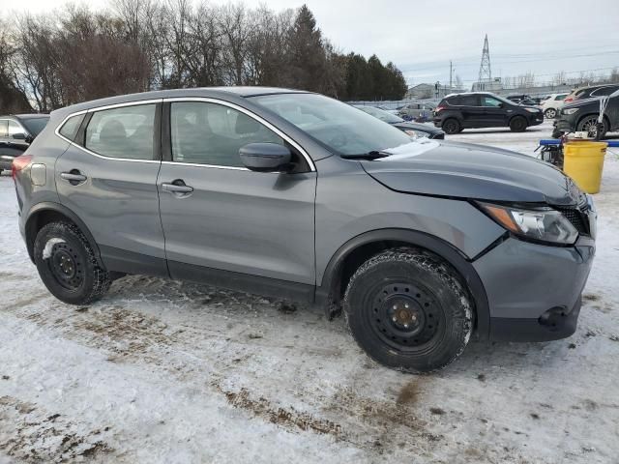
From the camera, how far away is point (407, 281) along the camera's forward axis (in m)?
2.74

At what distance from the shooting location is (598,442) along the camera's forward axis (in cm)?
229

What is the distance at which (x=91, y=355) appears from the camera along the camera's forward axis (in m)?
3.27

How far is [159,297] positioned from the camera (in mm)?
4234

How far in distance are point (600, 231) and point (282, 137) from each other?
4.14 meters

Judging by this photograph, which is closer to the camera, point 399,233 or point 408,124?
point 399,233

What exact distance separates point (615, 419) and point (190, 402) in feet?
7.02

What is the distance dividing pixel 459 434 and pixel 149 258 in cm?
239

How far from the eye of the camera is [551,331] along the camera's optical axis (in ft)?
8.58

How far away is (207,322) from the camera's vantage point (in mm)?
3684

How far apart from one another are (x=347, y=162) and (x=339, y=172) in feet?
0.27

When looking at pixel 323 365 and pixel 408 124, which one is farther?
pixel 408 124

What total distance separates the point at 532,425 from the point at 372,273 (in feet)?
3.54

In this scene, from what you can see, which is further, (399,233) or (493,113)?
(493,113)

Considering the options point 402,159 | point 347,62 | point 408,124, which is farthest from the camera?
point 347,62

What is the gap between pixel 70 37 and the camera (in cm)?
4047

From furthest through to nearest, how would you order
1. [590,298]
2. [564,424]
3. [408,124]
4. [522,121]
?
[522,121], [408,124], [590,298], [564,424]

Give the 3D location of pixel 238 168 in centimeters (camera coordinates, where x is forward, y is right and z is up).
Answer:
(320, -45, 40)

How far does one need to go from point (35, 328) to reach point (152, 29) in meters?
55.0

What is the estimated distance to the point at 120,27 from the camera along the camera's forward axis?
1941 inches

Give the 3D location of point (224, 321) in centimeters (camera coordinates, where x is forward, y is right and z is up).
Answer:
(369, -62, -65)

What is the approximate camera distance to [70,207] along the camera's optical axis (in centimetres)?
389

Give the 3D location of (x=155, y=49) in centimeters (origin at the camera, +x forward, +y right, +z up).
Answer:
(5053, -1545, 1826)
